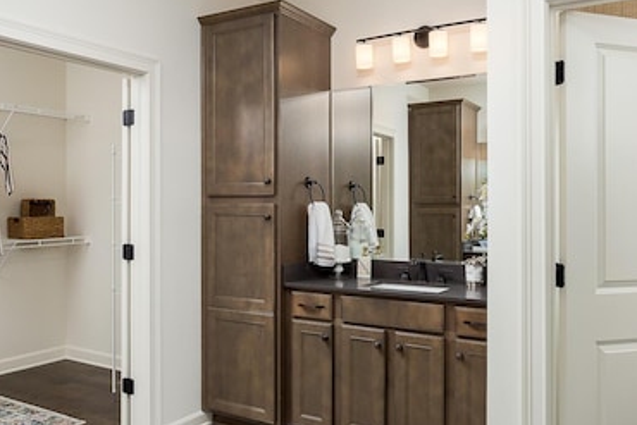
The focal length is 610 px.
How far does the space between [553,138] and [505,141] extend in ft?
0.53

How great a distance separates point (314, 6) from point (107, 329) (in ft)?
10.1

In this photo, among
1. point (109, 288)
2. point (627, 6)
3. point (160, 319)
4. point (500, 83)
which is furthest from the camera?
point (109, 288)

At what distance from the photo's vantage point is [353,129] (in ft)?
12.9

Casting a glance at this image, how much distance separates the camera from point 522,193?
2199mm

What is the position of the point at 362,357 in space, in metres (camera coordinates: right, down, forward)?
(0.23, 0.77, 3.24)

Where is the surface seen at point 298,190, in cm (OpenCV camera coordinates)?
(-12, -13, 364)

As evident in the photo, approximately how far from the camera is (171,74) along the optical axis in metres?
3.54

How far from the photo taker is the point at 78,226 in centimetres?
524

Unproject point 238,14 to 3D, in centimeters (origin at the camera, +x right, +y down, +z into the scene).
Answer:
(-47, -116, 358)

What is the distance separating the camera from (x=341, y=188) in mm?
3920

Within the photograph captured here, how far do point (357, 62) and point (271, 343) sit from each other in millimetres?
1839

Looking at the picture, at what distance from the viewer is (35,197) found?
16.6ft

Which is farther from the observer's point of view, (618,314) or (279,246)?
(279,246)

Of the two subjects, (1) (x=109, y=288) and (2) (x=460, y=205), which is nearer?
(2) (x=460, y=205)

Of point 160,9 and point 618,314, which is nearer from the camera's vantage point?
point 618,314

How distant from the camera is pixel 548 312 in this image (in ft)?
7.17

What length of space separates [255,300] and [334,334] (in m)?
0.52

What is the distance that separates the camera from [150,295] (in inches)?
133

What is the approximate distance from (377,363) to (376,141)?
1.39m

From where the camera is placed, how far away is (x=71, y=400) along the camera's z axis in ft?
13.6

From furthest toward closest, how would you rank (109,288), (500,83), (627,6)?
(109,288)
(627,6)
(500,83)

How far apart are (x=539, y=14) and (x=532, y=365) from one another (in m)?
1.24
